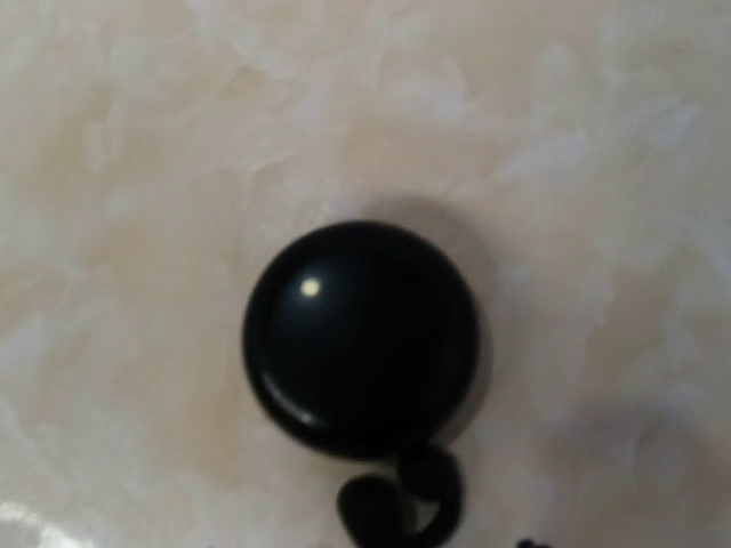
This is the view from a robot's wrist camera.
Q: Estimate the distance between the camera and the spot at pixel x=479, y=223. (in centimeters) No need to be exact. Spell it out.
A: thirteen centimetres
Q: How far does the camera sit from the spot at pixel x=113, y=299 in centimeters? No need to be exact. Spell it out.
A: fifteen centimetres
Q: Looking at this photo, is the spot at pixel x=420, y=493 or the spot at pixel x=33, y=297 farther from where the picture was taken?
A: the spot at pixel x=33, y=297
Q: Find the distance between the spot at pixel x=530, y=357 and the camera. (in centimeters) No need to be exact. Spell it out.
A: twelve centimetres
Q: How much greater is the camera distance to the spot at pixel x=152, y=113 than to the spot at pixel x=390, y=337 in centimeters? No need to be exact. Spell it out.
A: four centimetres
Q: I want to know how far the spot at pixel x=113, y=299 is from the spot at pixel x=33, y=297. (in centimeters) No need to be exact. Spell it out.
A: three centimetres
